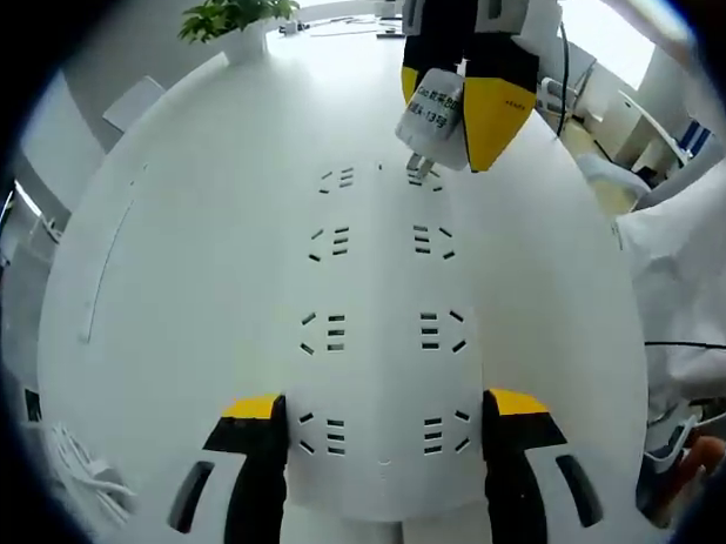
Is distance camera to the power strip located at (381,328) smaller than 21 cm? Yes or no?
yes
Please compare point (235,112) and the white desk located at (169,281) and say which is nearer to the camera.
white desk located at (169,281)
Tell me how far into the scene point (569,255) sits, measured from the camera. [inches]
5.4
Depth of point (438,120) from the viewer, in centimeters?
9.5
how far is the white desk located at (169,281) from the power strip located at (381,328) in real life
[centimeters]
17.4
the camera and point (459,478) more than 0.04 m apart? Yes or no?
yes
